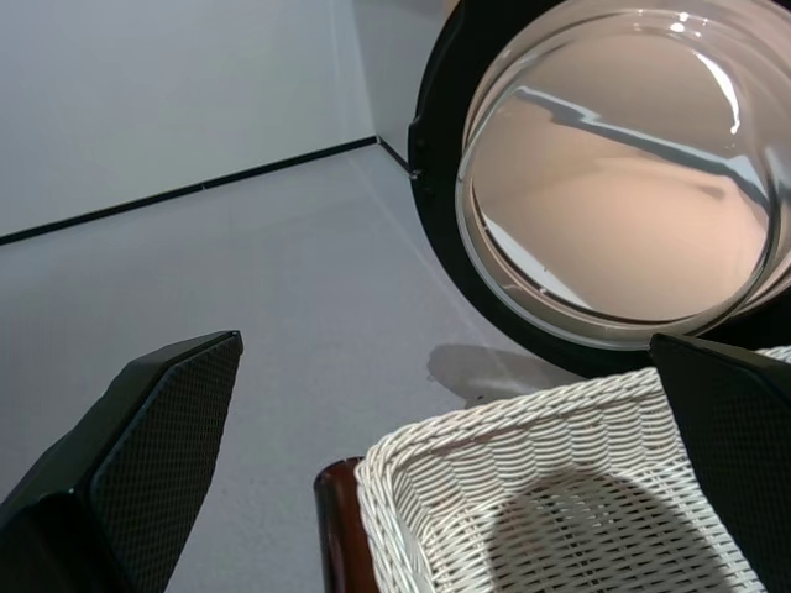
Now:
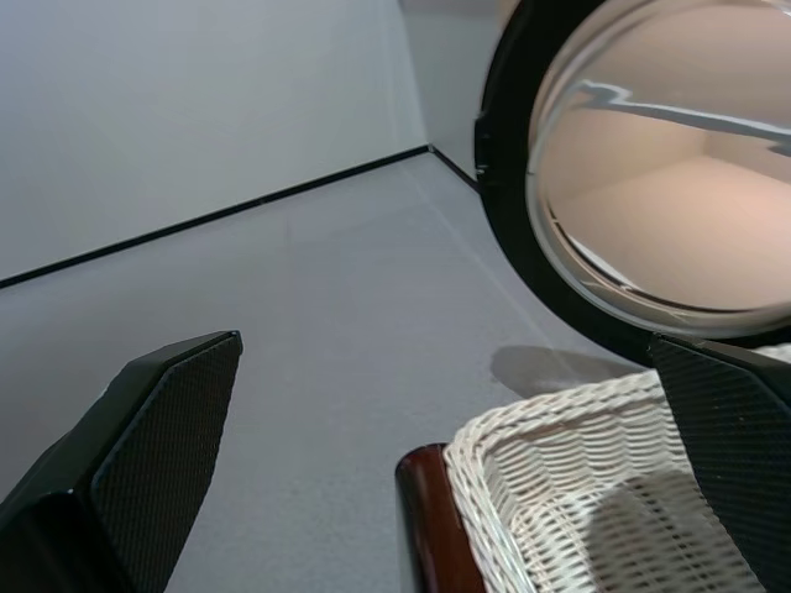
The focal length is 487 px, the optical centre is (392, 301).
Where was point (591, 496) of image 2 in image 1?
[500, 506]
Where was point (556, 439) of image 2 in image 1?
[467, 453]
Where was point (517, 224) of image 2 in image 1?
[450, 229]
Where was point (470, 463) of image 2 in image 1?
[378, 482]
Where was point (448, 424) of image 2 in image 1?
[383, 422]
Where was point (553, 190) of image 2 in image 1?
[482, 199]
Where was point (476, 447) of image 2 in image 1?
[386, 464]
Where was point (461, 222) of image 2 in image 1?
[405, 218]
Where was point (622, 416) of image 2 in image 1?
[530, 431]
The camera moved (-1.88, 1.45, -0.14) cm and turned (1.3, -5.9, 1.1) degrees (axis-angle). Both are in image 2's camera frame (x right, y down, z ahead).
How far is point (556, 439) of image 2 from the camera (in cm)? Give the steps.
Same point in image 1: (467, 453)
Lens distortion: small
Without the rotation = (467, 453) rotated by (-1.3, 5.9, -1.1) degrees = (523, 467)
Parallax in x = 523 - 556 = -33 px
Pixels from centre = 523 - 392 = 131 px
Depth = (focal length · move right - pixels from centre · move ahead) / parallax = (487 · (-1.88) - 131 · (-0.14)) / (-33) = (-915.56 - (-18.34)) / (-33) = -897.22 / (-33) = 27.2 cm
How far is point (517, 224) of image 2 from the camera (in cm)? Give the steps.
Same point in image 1: (450, 229)
Lens distortion: small
Without the rotation = (450, 229) rotated by (-1.3, 5.9, -1.1) degrees = (500, 237)
Parallax in x = 500 - 517 = -17 px
Pixels from centre = 500 - 392 = 108 px
Depth = (focal length · move right - pixels from centre · move ahead) / parallax = (487 · (-1.88) - 108 · (-0.14)) / (-17) = (-915.56 - (-15.12)) / (-17) = -900.44 / (-17) = 53.0 cm
